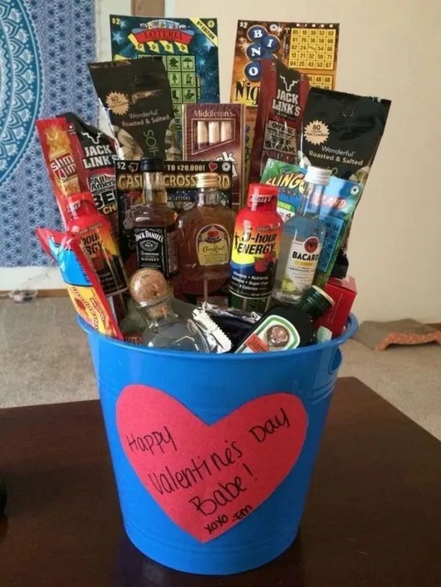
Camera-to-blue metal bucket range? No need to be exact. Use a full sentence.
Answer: As far as I can tell, the blue metal bucket is 0.68 metres from the camera.
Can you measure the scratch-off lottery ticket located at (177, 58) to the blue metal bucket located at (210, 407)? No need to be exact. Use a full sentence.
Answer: The distance separating the scratch-off lottery ticket located at (177, 58) and the blue metal bucket located at (210, 407) is roughly 0.35 metres.
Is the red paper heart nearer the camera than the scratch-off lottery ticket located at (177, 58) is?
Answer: yes
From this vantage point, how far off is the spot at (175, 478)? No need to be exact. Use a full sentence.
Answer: The spot at (175, 478) has a depth from the camera of 0.70 metres.
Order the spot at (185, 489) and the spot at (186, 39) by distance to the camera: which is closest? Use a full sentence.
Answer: Of the spot at (186, 39) and the spot at (185, 489), the one nearer the lens is the spot at (185, 489).
